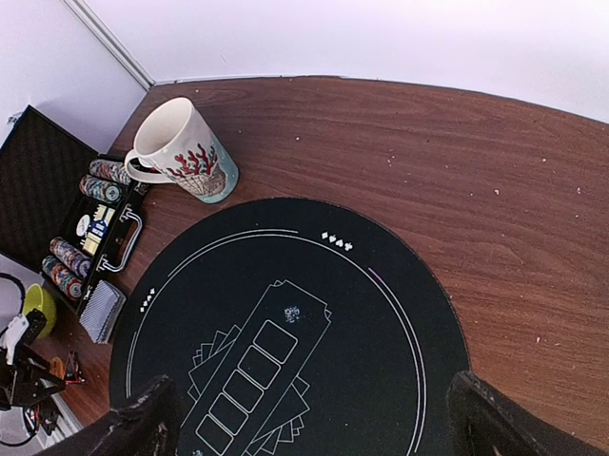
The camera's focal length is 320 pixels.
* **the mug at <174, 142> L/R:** left
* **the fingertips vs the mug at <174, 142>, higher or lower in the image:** lower
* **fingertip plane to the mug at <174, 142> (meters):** 0.284
